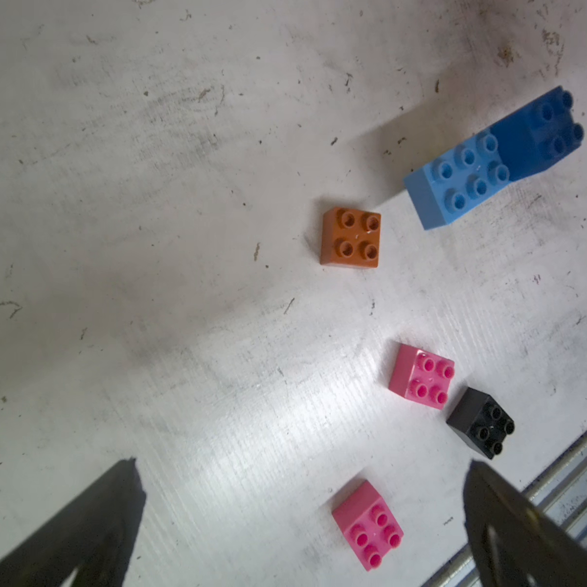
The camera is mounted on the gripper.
(1) Cutting away the image from the bottom up, is the pink lego brick @ <370, 529> gone before the orange brick @ <350, 227>?
A: yes
B: no
Solution: A: yes
(2) If a tag for the gripper must sit beside it facing the pink lego brick @ <370, 529>, should it go on the gripper's right or left side?
A: right
B: left
Solution: A: right
